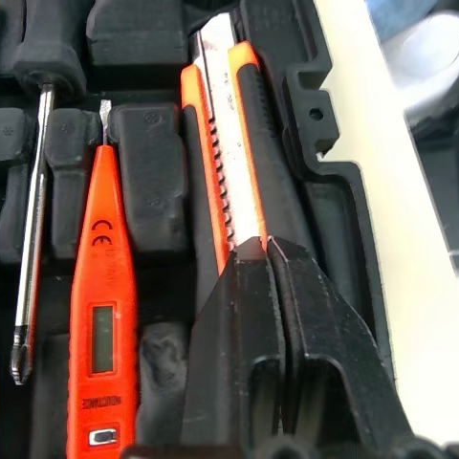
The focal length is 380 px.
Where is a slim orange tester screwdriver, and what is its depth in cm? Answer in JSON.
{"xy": [101, 316], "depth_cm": 10.1}
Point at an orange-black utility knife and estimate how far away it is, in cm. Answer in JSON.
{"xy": [232, 144], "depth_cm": 12.4}
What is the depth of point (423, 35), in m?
0.34
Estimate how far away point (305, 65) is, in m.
0.13
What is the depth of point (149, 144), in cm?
11.8
